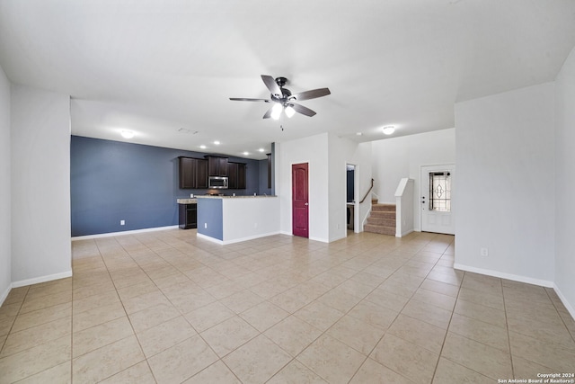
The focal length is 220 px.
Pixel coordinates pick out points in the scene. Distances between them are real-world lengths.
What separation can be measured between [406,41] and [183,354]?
3.27 metres

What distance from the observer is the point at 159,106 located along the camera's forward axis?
3611mm

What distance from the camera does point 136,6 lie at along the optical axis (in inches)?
65.2

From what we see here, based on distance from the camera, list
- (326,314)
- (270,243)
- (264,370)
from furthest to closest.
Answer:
(270,243) → (326,314) → (264,370)

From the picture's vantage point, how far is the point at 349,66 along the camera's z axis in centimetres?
242

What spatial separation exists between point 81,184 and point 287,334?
259 inches

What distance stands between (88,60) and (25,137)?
1.62 m

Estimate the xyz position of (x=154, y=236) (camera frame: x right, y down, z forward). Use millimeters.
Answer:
(-3624, 1220, 5973)

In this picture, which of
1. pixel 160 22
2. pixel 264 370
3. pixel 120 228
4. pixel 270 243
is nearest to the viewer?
pixel 264 370

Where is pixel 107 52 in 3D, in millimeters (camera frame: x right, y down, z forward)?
(-1806, -1396, 2205)

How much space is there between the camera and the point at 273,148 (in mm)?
6383

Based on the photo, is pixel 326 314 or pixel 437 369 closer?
pixel 437 369

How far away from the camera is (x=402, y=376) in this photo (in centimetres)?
149

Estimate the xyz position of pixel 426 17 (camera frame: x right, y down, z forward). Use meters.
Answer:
(1.10, -1.39, 1.75)

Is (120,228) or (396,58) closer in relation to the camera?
(396,58)

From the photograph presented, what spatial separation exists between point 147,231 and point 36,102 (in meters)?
4.47

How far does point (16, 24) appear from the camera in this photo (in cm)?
184

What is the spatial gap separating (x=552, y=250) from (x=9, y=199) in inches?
273

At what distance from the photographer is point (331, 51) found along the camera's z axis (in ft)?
7.13

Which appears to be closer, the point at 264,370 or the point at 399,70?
the point at 264,370

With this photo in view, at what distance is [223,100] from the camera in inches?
131

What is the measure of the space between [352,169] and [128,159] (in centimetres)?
724

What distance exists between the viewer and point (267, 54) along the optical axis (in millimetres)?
2209
